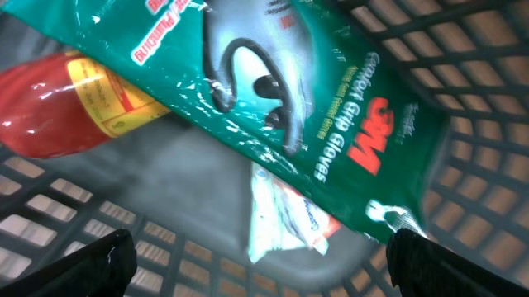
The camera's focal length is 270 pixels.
Prompt: Estimate the distance from the camera to the glossy green glove packet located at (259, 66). Roughly is fine.
Response: 0.16 m

Prompt: What planar nudge makes the fingers point straight at the glossy green glove packet? Roughly is fine.
Response: 0.00 m to the left and 0.05 m up

